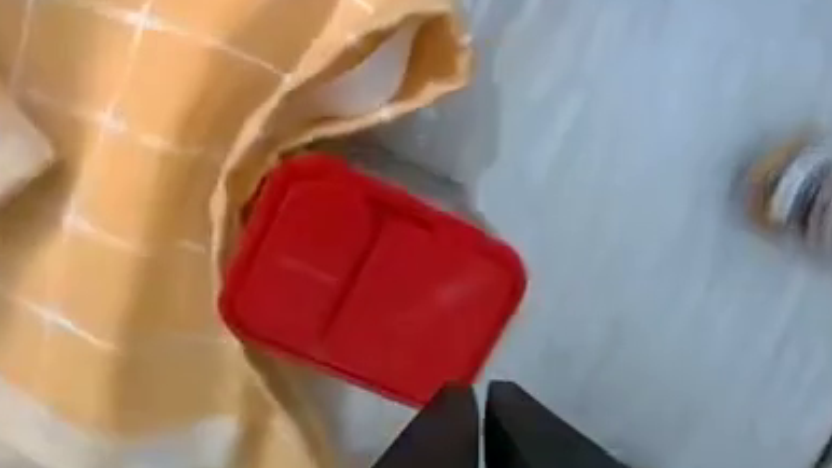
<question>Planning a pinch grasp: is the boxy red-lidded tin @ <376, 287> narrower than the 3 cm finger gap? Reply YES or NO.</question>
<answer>NO</answer>
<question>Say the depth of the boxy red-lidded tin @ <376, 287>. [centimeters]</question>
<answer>Depth: 15.6 cm.</answer>
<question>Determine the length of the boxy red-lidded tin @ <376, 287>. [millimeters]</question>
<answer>Around 62 mm long.</answer>
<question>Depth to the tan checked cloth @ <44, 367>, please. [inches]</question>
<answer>8.5 in.</answer>
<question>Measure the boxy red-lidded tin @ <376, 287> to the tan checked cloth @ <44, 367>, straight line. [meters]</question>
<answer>Roughly 0.124 m.</answer>
